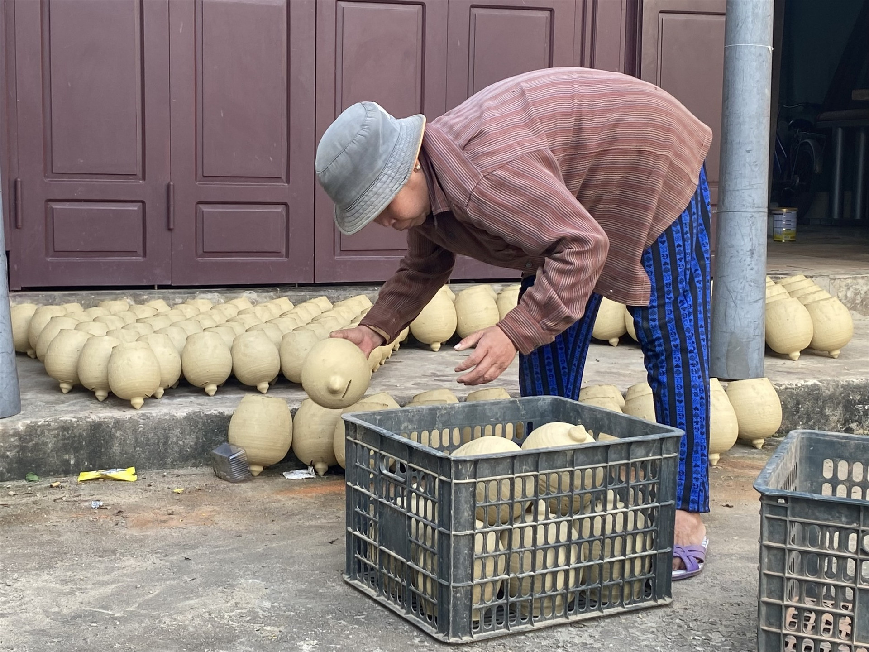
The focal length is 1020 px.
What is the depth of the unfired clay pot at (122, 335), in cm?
423.8
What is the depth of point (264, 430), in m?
3.795
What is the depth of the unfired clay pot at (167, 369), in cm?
413.3
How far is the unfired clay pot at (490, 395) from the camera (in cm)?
382.2
